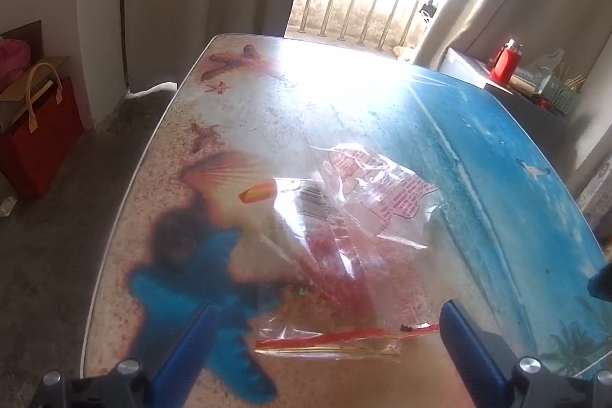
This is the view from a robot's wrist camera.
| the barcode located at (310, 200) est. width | 3 centimeters |
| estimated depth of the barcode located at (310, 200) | 24 centimeters |
